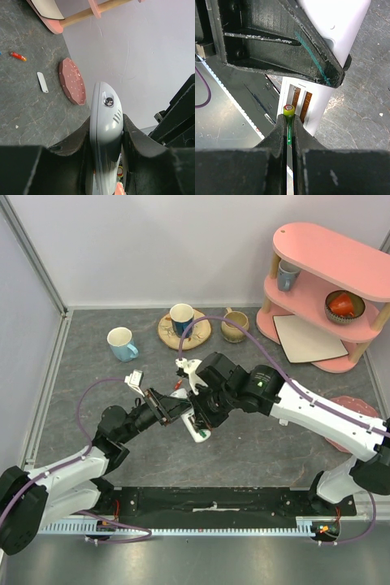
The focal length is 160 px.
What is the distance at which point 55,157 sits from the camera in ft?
0.143

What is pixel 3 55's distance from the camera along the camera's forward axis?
353 millimetres

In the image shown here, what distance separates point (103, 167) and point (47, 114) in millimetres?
363

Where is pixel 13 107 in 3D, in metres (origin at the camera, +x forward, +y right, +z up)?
(0.340, -0.170, -0.020)

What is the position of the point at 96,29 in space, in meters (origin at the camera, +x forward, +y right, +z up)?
(0.730, -0.006, 0.312)

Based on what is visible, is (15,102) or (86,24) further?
(86,24)

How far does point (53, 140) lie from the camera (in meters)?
0.434

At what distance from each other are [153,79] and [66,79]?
420mm

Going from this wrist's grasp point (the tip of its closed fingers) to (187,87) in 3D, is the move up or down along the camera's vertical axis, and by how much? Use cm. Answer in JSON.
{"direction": "up", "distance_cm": 2.9}

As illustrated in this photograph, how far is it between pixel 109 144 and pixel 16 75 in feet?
1.112

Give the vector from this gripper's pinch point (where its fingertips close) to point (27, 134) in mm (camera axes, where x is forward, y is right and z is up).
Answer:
(204, -160, -59)

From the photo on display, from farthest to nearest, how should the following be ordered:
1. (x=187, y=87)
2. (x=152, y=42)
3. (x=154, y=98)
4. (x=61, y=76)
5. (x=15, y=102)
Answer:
(x=154, y=98), (x=152, y=42), (x=61, y=76), (x=15, y=102), (x=187, y=87)

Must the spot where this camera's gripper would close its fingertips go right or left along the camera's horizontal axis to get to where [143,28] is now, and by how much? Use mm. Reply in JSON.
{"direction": "right", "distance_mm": 195}

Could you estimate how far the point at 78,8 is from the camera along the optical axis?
0.719m

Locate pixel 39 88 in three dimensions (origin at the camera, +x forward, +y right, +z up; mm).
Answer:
(443, -155, 24)

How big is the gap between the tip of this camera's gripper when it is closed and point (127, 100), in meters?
0.675

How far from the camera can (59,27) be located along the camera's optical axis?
25.14 inches

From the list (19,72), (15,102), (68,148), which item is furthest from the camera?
(19,72)

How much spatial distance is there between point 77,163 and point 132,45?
73.2 cm

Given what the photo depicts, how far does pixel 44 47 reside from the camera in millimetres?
533

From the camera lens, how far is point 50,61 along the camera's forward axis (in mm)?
550

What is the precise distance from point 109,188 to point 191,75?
0.415 feet

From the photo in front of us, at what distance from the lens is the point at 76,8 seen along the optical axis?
72.0cm

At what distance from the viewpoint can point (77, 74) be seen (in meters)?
0.713

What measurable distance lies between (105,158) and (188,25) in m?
0.766

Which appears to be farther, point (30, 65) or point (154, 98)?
point (154, 98)

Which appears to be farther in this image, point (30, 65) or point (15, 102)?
point (30, 65)
